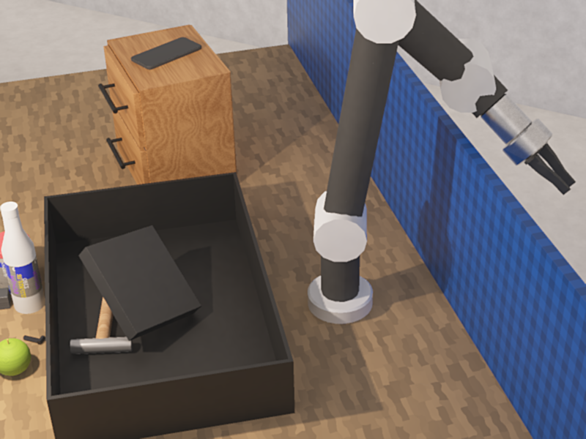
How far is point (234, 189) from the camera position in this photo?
2.19m

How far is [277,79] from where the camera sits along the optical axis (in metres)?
2.78

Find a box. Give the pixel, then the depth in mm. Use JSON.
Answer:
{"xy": [139, 282], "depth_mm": 1904}

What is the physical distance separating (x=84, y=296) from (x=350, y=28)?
85.4cm

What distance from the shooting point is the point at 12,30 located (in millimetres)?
4920

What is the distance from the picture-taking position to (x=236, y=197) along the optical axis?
217.1 cm

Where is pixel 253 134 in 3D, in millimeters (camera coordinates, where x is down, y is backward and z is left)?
(-209, -2539, 99)

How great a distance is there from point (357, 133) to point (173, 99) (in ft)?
1.88

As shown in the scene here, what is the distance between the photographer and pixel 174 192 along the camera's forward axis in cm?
216.4

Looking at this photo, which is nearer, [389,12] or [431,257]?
[389,12]

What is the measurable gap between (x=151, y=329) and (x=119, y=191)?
0.38 m

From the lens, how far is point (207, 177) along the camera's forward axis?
2160 mm

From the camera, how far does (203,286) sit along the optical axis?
204.6cm

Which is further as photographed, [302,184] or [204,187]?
[302,184]

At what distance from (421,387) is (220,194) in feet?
2.11

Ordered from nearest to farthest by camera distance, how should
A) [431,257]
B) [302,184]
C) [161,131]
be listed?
[431,257] → [161,131] → [302,184]

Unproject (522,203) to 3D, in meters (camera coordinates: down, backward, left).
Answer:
(-0.058, -3.625, -0.809)

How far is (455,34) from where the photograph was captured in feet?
13.76

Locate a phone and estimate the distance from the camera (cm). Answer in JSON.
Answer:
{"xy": [165, 53], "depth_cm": 225.2}
